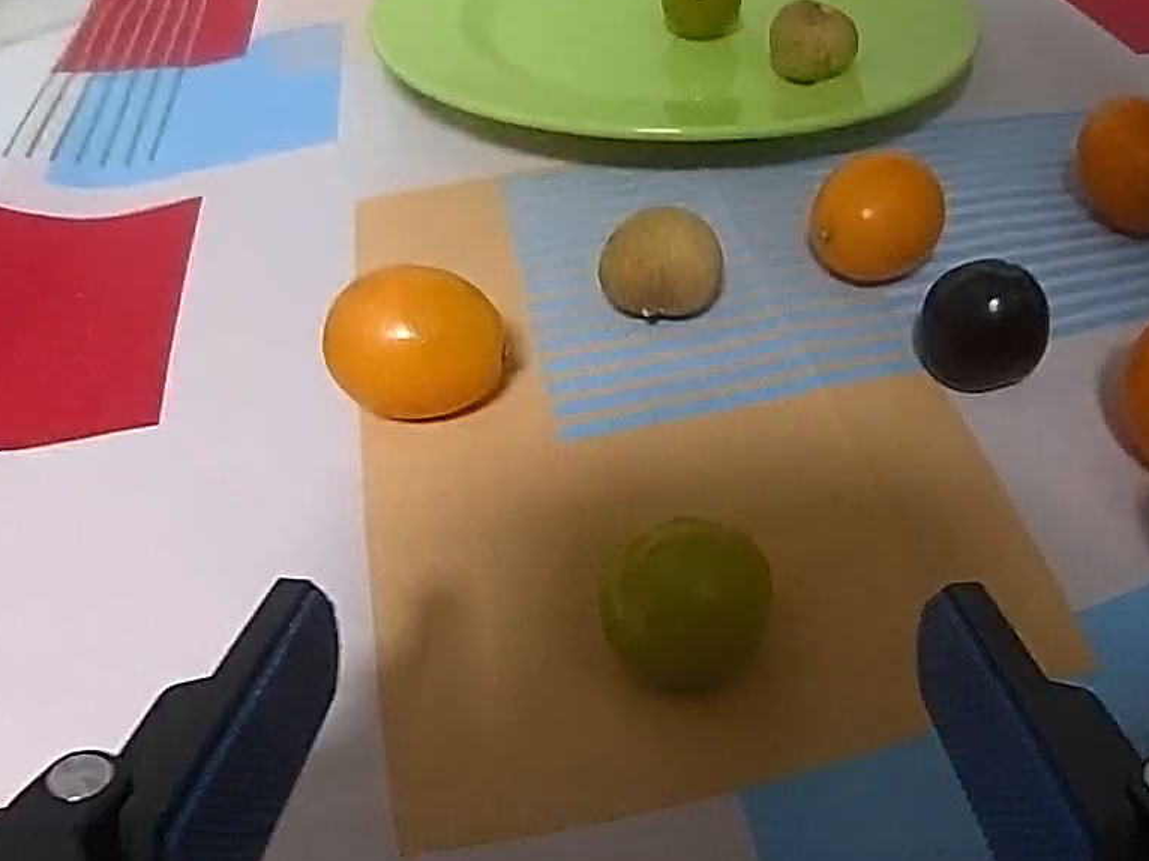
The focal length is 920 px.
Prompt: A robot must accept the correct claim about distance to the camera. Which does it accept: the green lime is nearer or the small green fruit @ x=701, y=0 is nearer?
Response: The green lime is nearer

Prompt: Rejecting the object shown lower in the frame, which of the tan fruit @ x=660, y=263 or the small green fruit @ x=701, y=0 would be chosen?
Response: The small green fruit

